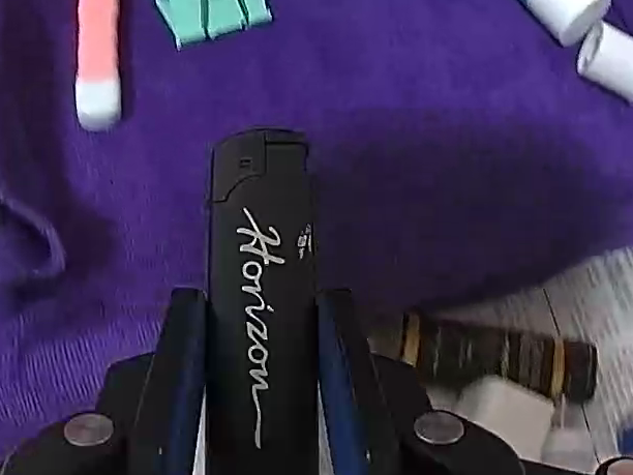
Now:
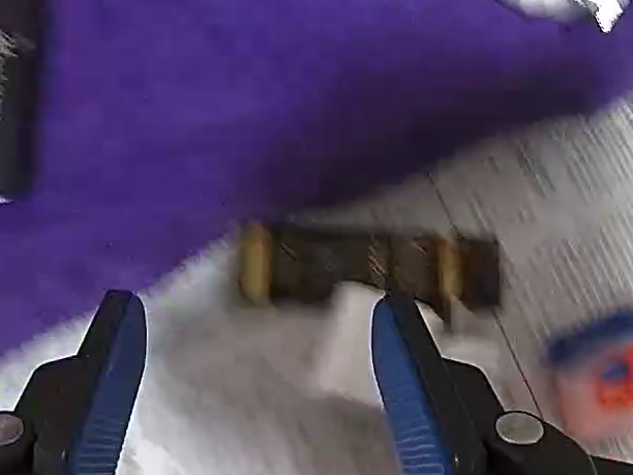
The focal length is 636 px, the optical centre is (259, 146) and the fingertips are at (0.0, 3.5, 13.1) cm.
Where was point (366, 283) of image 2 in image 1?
[500, 375]
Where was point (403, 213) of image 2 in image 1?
[521, 315]
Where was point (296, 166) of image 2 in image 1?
[429, 257]
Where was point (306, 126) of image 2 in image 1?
[440, 220]
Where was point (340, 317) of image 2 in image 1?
[483, 404]
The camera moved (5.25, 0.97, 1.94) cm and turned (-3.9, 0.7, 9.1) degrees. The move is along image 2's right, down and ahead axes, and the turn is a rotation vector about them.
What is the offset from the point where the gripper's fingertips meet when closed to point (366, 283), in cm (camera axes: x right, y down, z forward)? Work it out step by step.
Same point in image 1: (500, 375)
Lens distortion: too large to triangulate
Estimated depth ≈ 17.2 cm
Right of the camera = (x − centre x) × depth ÷ focal length = (366 − 259) × 17.2 ÷ 636 = 2.9 cm
Down from the camera = (y − centre y) × depth ÷ focal length = (283 − 146) × 17.2 ÷ 636 = 3.7 cm
Offset = (right, down, depth) − fingertips = (2.9, 3.7, 17.2) − (0.0, 3.5, 13.1) = (2.9, 0.2, 4.1) cm
Between the fingers? no
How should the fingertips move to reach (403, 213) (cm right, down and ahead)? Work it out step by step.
Same point in image 1: (521, 315)
Lens distortion: too large to triangulate
Estimated depth ≈ 19.4 cm
Right of the camera = (x − centre x) × depth ÷ focal length = (403 − 259) × 19.4 ÷ 636 = 4.4 cm
Down from the camera = (y − centre y) × depth ÷ focal length = (213 − 146) × 19.4 ÷ 636 = 2.0 cm
Offset = (right, down, depth) − fingertips = (4.4, 2.0, 19.4) − (0.0, 3.5, 13.1) = (4.4, -1.5, 6.3) cm
Between the fingers? no
